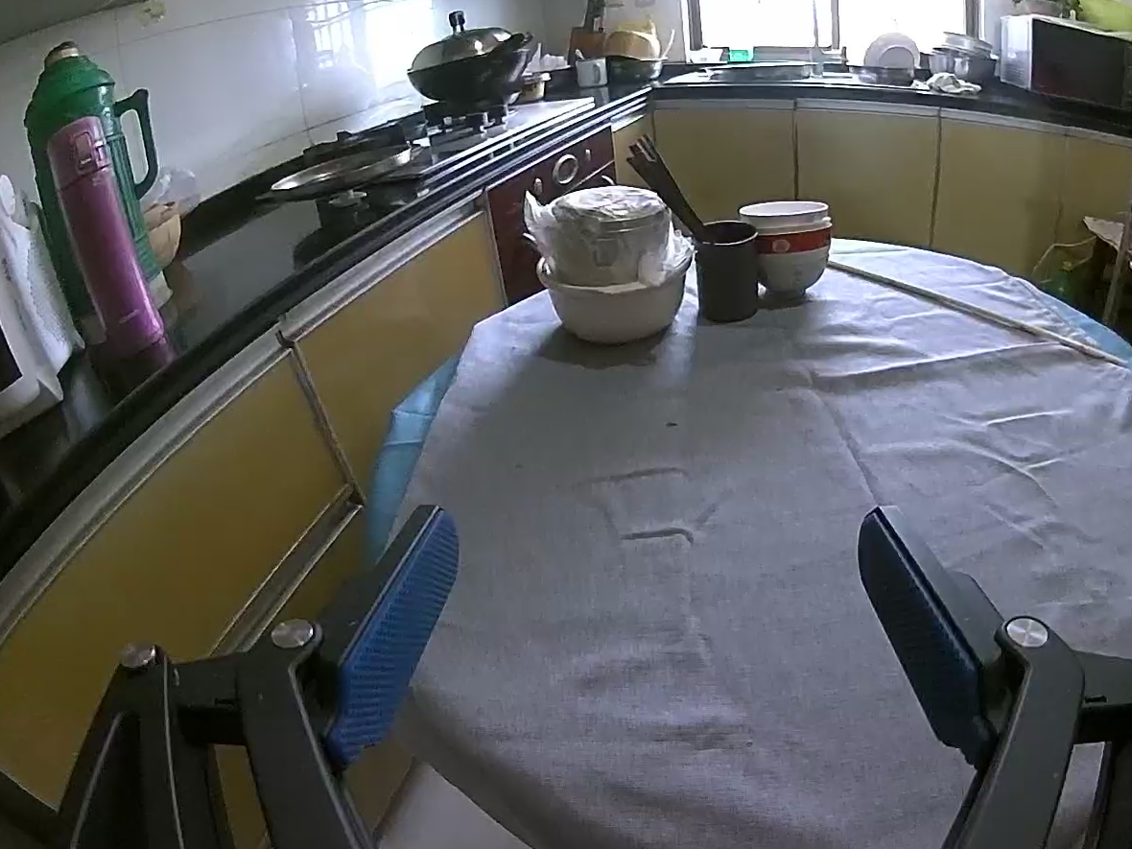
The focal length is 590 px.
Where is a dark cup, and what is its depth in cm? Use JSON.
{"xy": [725, 271], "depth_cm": 67.7}
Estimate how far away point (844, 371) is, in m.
0.592
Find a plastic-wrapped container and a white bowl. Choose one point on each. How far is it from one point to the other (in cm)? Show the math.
Plastic-wrapped container: pixel (608, 237), depth: about 61.3 cm
White bowl: pixel (615, 299), depth: about 62.2 cm
Difference in the image plane: about 6.6 cm
Depth difference = 62.2 - 61.3 = 0.9 cm
Distance = sqrt(difference in the image plane^2 + depth difference^2) = sqrt(6.6^2 + 0.9^2) = 6.7 cm
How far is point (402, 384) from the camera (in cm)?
71.6
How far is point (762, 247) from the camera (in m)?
0.690
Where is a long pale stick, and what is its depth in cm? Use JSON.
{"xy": [973, 309], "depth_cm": 68.4}
